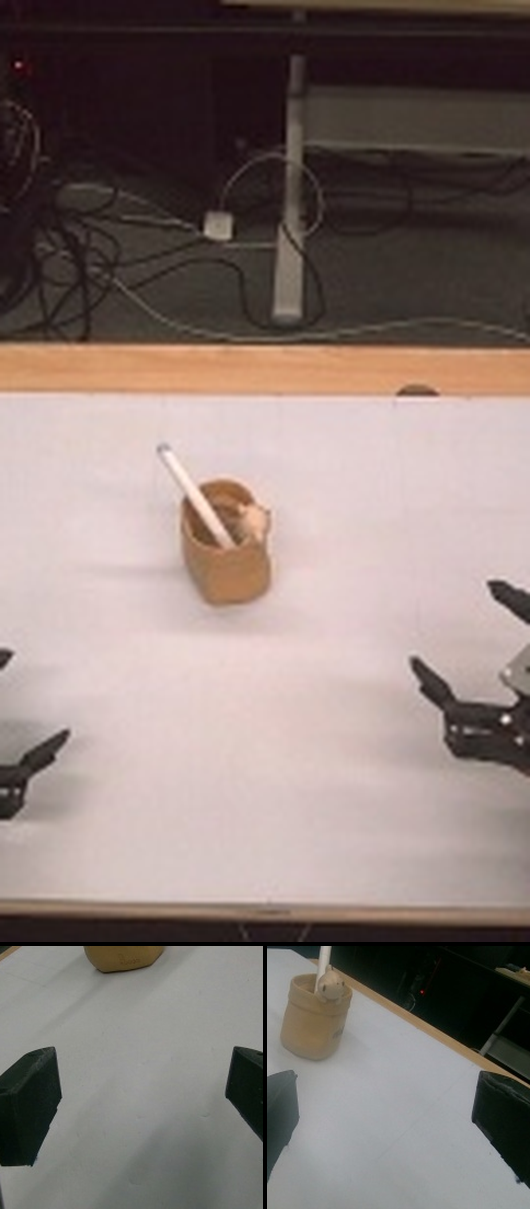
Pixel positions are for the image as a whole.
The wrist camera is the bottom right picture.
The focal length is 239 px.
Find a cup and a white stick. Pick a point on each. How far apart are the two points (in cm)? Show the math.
Cup: at (313, 1023), depth ~ 25.6 cm
White stick: at (323, 959), depth ~ 24.9 cm
Offset in the image plane ~ 6.6 cm
Depth offset = 25.6 - 24.9 = 0.7 cm
Distance = sqrt(offset in the image plane**2 + depth offset**2) = sqrt(6.6**2 + 0.7**2) = 6.6 cm
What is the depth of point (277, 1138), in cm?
7.7
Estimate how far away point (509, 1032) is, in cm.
148.3
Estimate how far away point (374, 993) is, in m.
0.593
